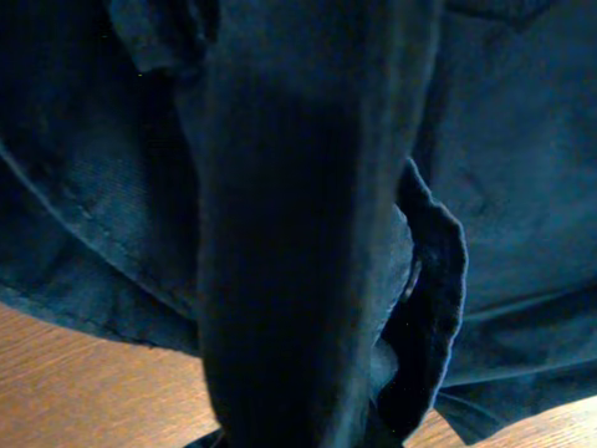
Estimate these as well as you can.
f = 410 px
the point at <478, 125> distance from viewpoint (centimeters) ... 25
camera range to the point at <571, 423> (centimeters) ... 26
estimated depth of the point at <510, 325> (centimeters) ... 26
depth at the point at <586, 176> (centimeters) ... 25
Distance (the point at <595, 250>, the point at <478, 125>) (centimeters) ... 11
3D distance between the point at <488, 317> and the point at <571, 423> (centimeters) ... 9
